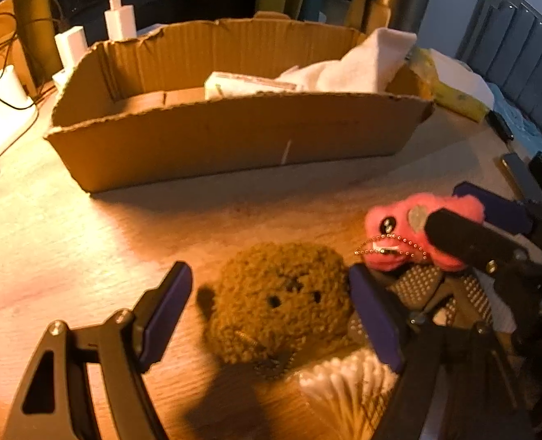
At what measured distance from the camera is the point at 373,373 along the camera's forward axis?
88mm

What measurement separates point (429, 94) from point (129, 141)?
0.203m

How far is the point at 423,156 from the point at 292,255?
0.182 meters

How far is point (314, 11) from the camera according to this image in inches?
28.43

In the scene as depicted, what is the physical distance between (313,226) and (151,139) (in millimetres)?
108

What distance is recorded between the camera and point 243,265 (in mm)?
110

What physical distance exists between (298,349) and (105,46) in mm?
263

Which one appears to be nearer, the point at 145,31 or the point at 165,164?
the point at 165,164

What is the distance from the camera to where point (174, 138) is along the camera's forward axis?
122 mm

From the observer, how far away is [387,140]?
173mm

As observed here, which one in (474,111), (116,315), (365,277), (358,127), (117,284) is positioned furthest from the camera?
(474,111)

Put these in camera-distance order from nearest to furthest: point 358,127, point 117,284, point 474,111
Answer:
point 117,284 → point 358,127 → point 474,111

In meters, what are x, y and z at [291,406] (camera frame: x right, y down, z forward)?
(0.011, 0.096, 0.102)

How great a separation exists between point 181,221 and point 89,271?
69 mm

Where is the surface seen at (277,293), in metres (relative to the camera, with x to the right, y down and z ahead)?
(0.003, 0.031, 0.102)

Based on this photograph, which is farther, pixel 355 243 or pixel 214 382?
pixel 355 243

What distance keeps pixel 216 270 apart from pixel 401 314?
0.097m

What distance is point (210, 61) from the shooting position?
0.632ft

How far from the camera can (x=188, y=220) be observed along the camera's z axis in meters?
0.149

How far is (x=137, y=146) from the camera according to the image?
0.118 m

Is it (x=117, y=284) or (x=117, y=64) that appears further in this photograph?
(x=117, y=64)

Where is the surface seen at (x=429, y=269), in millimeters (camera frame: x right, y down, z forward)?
(85, 28, 114)

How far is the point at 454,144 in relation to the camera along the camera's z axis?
22.5 cm
